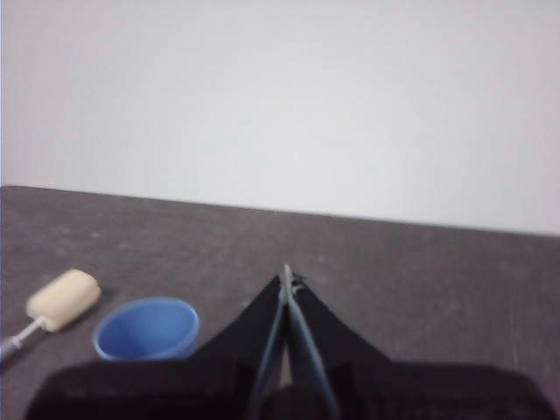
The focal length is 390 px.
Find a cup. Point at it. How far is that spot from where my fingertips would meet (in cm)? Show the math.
Where the fingertips would meet: pixel (286, 284), depth ≈ 13.4 cm
Cup: pixel (152, 328), depth ≈ 37.4 cm
Ahead = object depth - fingertip depth = 37.4 - 13.4 = 24.0 cm
Right of the fingertips ≈ -12.7 cm
Down from the fingertips ≈ 8.7 cm
Distance = √(ahead² + right² + down²) = √(24.0² + (-12.7)² + 8.7²) = 28.5 cm
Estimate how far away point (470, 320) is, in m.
0.498
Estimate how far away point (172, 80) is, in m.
0.759
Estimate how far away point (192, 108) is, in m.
0.773
